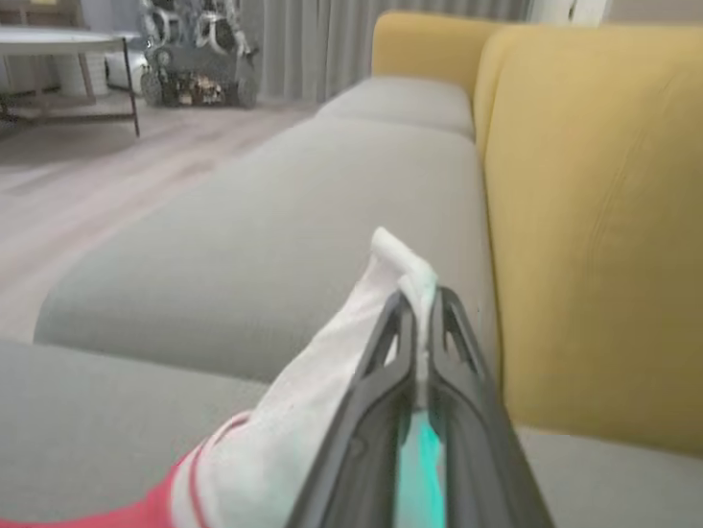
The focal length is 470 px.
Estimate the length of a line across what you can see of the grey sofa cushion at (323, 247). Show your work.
True span ≈ 58.6 cm
Opposite edges: (80, 261), (487, 239)
Apparent span = √((487 - 80)² + (261 - 239)²) = 408 px
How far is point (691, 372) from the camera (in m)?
0.422
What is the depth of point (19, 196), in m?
1.557
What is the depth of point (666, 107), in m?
0.362
